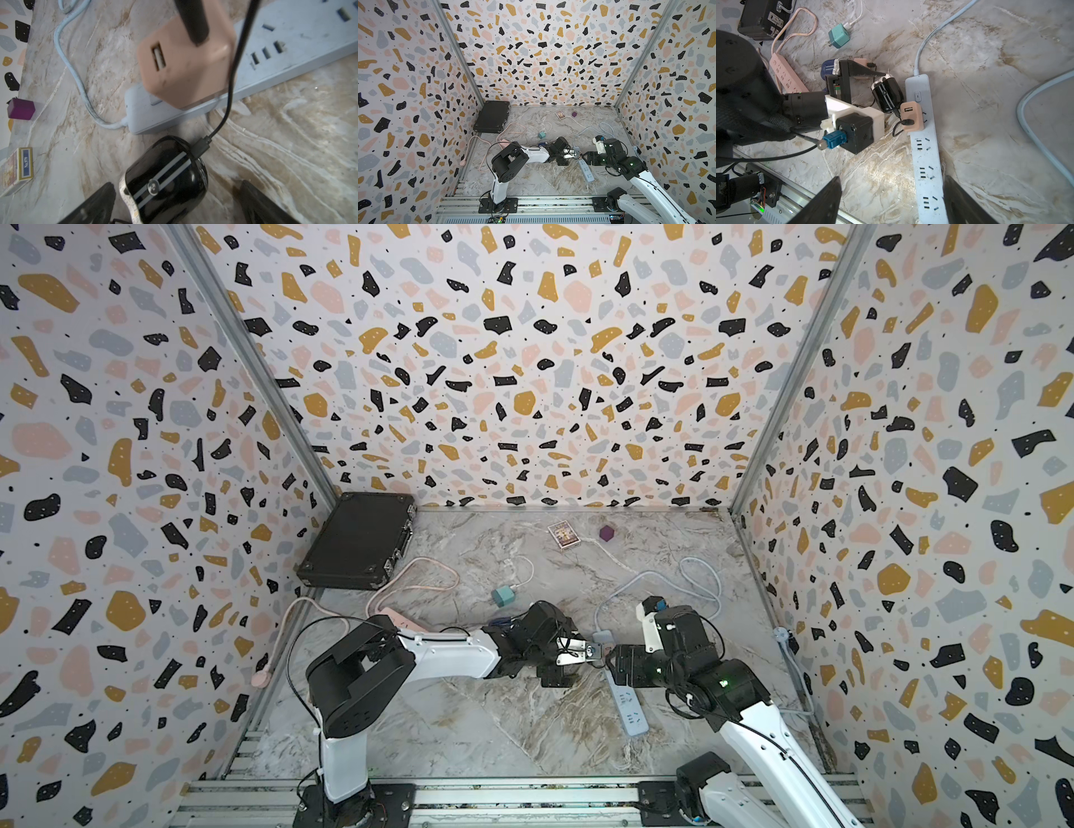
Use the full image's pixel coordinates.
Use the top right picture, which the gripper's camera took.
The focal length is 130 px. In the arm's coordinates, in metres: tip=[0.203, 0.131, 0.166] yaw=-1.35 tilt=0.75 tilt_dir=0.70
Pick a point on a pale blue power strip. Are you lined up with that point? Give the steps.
Pale blue power strip: pixel (926, 159)
Going straight down, the gripper lands at: (921, 157)
Gap right in the picture ~ 0.007 m
Gap up in the picture ~ -0.001 m
Picture right, in the arm's axes = (cos(yaw), sin(yaw)) = (cos(-1.35), sin(-1.35)) = (0.219, -0.976)
Picture up, in the arm's axes = (-sin(yaw), cos(yaw)) = (0.976, 0.219)
Move = gap right * picture right + gap up * picture up = 0.007 * (0.219, -0.976) + (-0.001) * (0.976, 0.219) = (0.001, -0.007) m
New position = tip + move = (0.203, 0.131) + (0.001, -0.007) = (0.204, 0.124) m
Distance to move = sqrt(0.001**2 + (-0.007)**2) = 0.007 m
Lined up (within 0.02 m)? 0.007 < 0.02, so yes
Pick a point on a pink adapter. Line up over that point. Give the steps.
Pink adapter: pixel (911, 116)
Going straight down, the gripper lands at: (921, 157)
Gap right in the picture ~ -0.004 m
Gap up in the picture ~ 0.059 m
Picture right, in the arm's axes = (cos(yaw), sin(yaw)) = (cos(-1.35), sin(-1.35)) = (0.219, -0.976)
Picture up, in the arm's axes = (-sin(yaw), cos(yaw)) = (0.976, 0.219)
Move = gap right * picture right + gap up * picture up = -0.004 * (0.219, -0.976) + 0.059 * (0.976, 0.219) = (0.057, 0.017) m
New position = tip + move = (0.203, 0.131) + (0.057, 0.017) = (0.260, 0.148) m
Distance to move = sqrt(0.057**2 + 0.017**2) = 0.059 m
Lined up already (within 0.02 m)? 0.059 >= 0.02, so no
